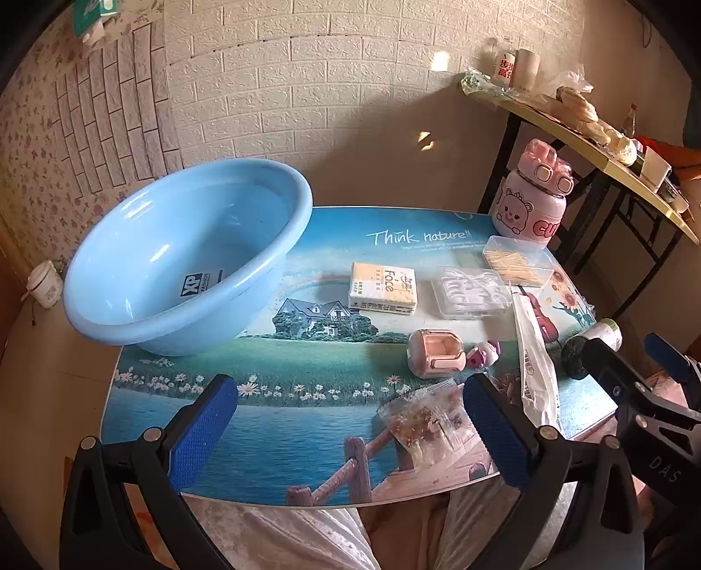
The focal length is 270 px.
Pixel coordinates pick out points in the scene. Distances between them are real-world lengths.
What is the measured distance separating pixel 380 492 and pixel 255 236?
0.29m

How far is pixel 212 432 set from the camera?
81 mm

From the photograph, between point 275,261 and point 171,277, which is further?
point 171,277

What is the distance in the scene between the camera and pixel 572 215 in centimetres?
45.8

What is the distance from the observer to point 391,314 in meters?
0.25

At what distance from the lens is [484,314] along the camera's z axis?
0.25m

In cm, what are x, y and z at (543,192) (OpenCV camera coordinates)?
(26.1, -14.1, 27.3)

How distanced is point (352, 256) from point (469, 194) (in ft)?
2.72

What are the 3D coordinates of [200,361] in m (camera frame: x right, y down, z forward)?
(-0.133, 0.056, 0.209)

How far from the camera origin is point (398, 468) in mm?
162

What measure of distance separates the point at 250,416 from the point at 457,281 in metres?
0.23

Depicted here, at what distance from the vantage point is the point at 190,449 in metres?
0.06

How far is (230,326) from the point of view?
19.5cm

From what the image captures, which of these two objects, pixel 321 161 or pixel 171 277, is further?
pixel 321 161

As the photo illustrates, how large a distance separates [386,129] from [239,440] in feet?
2.81

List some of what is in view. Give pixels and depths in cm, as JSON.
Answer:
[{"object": "small pink-and-white toy", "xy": [482, 354], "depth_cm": 20.5}, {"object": "tissue pack", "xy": [384, 288], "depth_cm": 24.4}, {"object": "toothpick box", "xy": [517, 263], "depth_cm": 30.6}, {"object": "blue basin", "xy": [175, 259], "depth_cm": 28.4}, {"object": "table", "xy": [307, 246], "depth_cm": 31.6}, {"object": "pink bottle", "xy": [532, 193], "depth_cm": 28.2}]

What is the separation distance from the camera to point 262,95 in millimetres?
593
